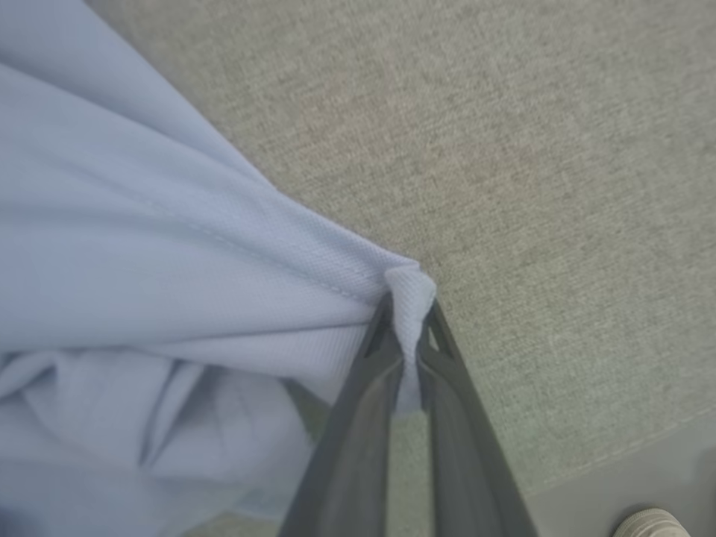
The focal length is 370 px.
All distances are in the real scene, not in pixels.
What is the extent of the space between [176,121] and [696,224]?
0.460 feet

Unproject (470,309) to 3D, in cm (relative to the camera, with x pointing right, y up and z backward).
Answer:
(3.1, -1.2, -10.0)

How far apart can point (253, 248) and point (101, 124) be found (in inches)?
1.85

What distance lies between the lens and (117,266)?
0.322 ft

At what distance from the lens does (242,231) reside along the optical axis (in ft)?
0.317

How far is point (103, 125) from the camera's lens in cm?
9.4

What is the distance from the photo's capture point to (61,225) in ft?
0.325

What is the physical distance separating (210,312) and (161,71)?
66mm

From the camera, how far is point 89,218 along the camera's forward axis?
0.098 m

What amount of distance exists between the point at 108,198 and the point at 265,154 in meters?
0.040

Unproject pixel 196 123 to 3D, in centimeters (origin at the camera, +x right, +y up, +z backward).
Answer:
(-4.1, 3.7, -9.8)

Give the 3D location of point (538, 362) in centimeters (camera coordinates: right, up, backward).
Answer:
(5.1, -2.7, -9.9)

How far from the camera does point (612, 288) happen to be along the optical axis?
0.096 m

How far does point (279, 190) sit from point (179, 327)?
43 millimetres

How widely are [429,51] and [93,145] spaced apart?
0.088 m

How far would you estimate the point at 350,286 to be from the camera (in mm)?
98

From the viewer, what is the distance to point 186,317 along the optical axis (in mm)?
98

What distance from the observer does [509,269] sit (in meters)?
0.096
